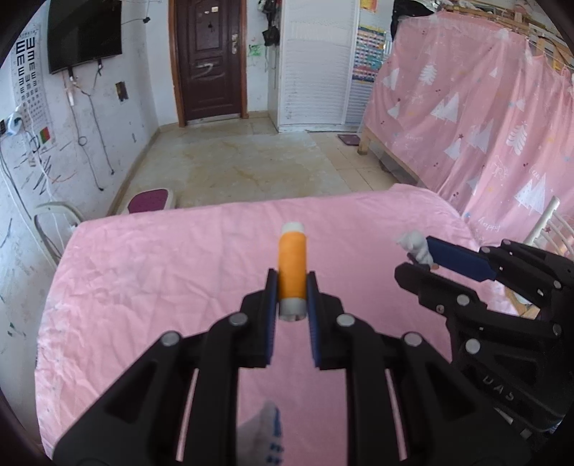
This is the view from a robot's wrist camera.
[request] Report the depth value at the surface at (x=444, y=337). [cm]
[reply] About 15 cm.
[request] What is the distance between the camera and the surface at (x=113, y=158) in cm?
[reply] About 126 cm.
[request] Identify the one closer to the camera: the surface at (x=323, y=94) or the surface at (x=405, y=99).
[reply] The surface at (x=405, y=99).
[request] Is the surface at (x=371, y=128) more remote from the camera than the surface at (x=419, y=107)?
[reply] Yep.
[request] What is the direct line distance between the surface at (x=243, y=72) and the surface at (x=323, y=94) in cm?
[reply] About 102 cm.
[request] The surface at (x=243, y=72) is how far from the camera in cm?
[reply] About 214 cm.
